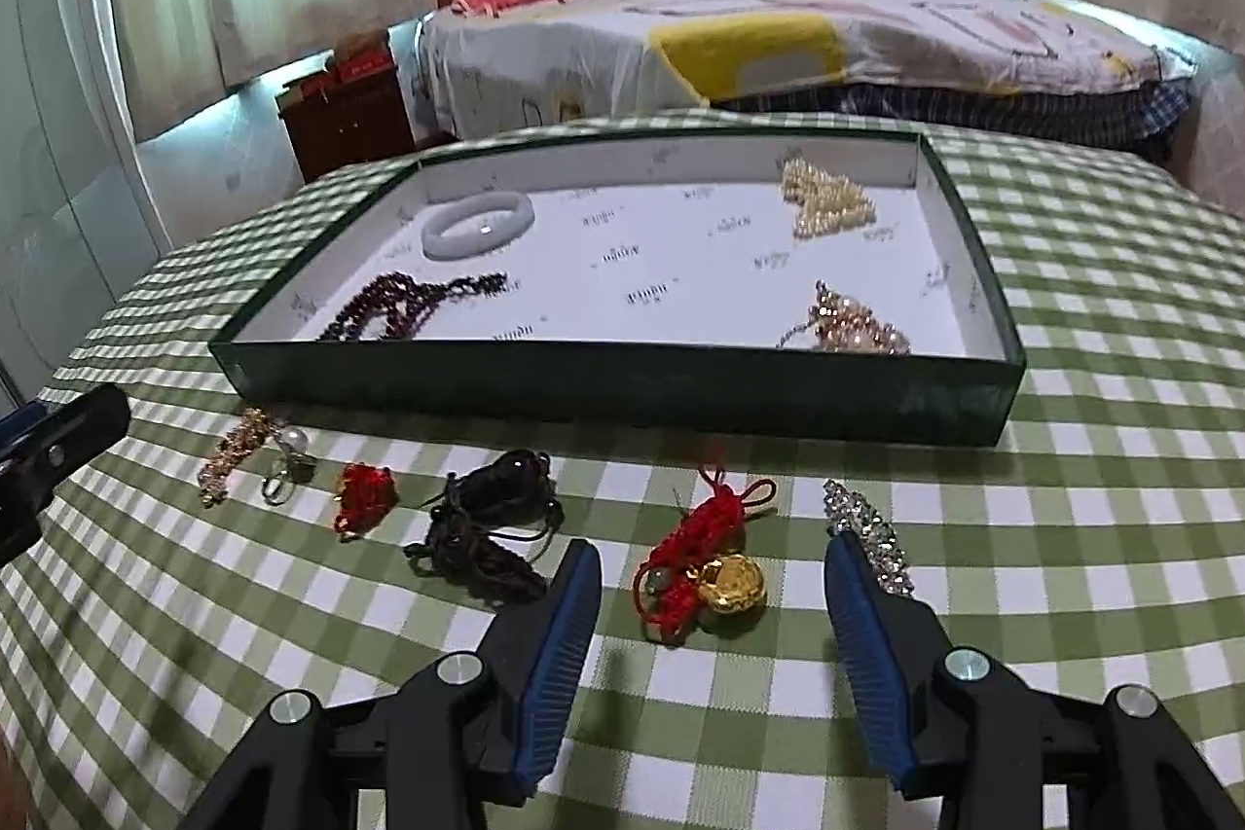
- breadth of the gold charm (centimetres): 1.7
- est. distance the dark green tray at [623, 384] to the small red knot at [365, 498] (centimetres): 9.4
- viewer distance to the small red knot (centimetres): 16.9
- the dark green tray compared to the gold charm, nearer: gold charm
